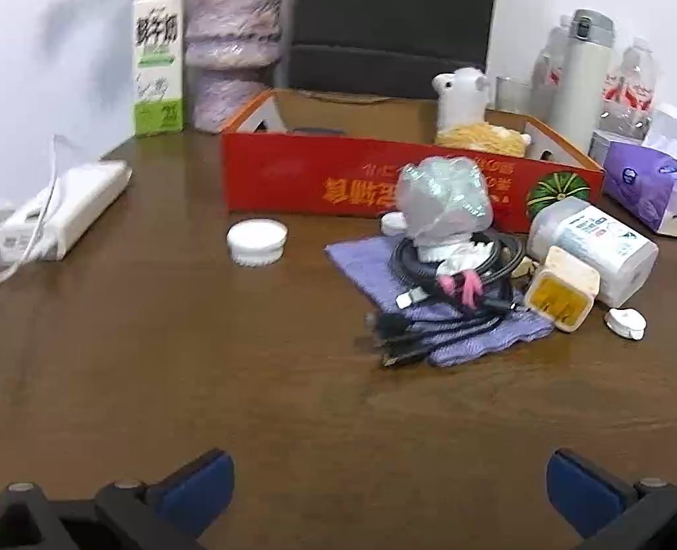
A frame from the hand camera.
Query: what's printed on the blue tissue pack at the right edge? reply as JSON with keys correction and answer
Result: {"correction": "the pack is purple, not blue", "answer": "the print is too blurry to read reliably"}
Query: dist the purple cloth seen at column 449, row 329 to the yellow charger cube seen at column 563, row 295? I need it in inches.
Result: About 3.0 in.
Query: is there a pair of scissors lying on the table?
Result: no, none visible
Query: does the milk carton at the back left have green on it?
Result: yes, it does
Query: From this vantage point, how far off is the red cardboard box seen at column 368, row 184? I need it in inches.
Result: It's about 15.5 in away.
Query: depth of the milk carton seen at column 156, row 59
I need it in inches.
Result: 23.8 in from the camera.
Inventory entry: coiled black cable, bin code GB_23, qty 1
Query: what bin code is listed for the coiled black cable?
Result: GB_23
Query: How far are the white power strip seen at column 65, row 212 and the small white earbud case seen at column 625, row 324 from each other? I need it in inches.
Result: roughly 16.3 in
